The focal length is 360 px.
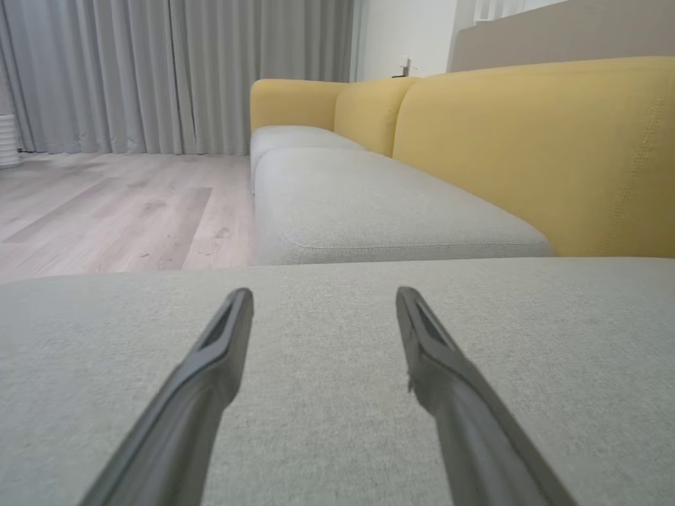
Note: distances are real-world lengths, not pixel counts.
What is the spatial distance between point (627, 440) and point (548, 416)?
0.045m

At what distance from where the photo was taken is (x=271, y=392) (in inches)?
8.86

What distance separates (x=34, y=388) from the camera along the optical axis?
0.216 m

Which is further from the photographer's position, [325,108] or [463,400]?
[325,108]

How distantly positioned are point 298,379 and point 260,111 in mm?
2672

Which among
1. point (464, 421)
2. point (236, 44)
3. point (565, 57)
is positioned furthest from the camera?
point (236, 44)

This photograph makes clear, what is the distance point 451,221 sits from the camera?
697 millimetres

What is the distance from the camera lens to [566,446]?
203mm

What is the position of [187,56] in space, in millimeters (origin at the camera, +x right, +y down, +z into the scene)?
(-1283, -1677, 3068)

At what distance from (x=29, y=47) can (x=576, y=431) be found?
405.1 cm

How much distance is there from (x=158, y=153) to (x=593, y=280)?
3608 mm

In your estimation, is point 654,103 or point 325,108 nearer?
point 654,103

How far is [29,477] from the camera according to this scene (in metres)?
0.163

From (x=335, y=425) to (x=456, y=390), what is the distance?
0.155m

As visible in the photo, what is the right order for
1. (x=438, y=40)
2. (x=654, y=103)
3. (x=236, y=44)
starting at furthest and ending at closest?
(x=236, y=44), (x=438, y=40), (x=654, y=103)

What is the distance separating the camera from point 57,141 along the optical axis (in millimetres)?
3038

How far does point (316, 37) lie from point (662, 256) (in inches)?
130.12

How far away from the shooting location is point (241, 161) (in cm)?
312.9

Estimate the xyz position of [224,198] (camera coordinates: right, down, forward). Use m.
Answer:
(-0.650, -0.314, 2.052)

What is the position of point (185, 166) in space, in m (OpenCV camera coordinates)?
(-1.197, -0.683, 2.817)

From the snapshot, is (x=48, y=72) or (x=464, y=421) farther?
(x=48, y=72)

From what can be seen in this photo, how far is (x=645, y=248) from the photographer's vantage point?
666mm

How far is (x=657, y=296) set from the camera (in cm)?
38.9
